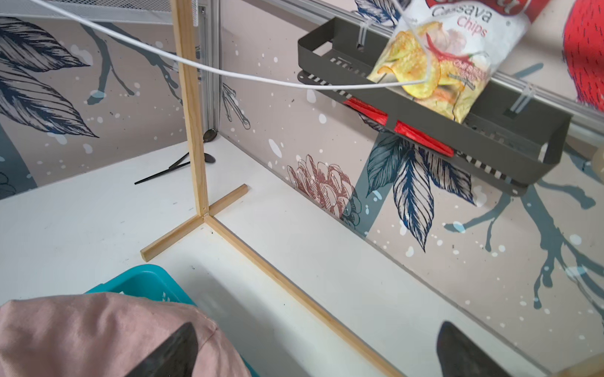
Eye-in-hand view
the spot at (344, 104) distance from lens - 41.0 centimeters.
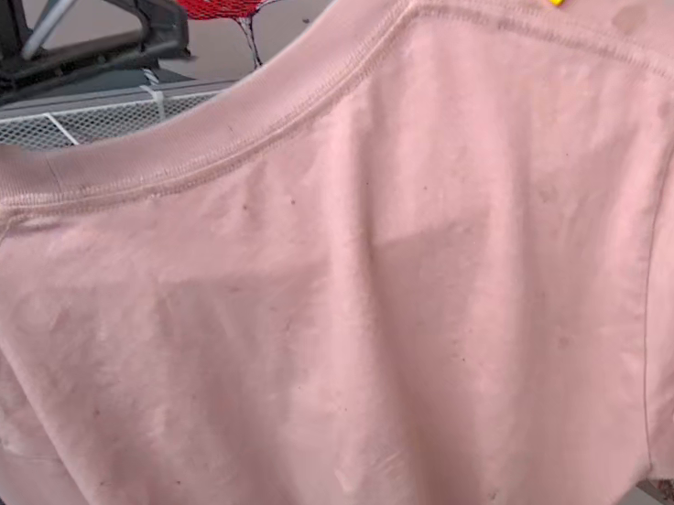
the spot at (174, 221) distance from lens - 29.3 centimeters.
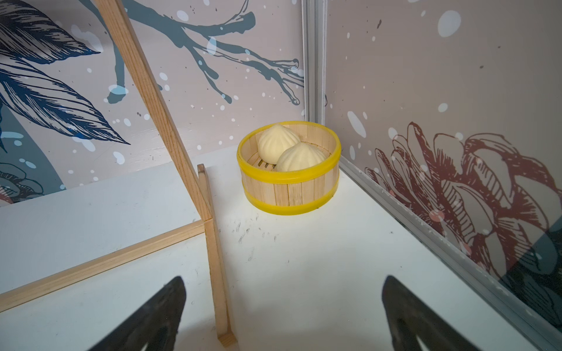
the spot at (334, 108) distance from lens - 46.0 centimeters.
